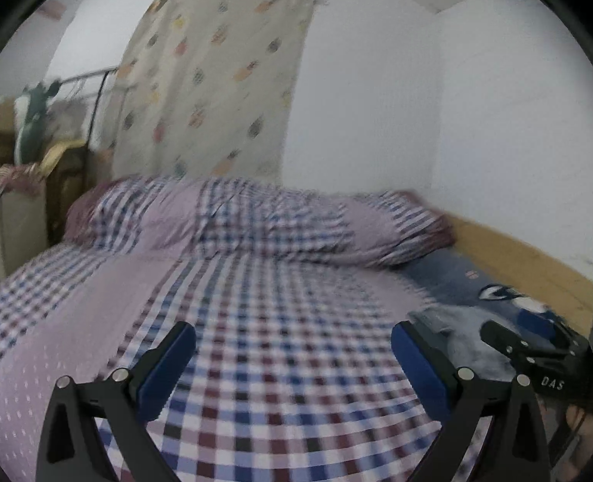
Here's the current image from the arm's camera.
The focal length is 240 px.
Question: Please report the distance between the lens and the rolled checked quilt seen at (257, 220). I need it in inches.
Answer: 35.8 inches

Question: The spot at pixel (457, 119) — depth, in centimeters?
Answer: 131.2 centimeters

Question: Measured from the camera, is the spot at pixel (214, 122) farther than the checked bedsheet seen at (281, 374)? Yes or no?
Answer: yes

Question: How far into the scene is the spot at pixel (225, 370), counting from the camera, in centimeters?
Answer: 36.9 centimeters

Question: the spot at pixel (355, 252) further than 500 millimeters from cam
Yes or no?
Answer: yes

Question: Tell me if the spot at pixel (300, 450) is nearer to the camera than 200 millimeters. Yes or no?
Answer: no

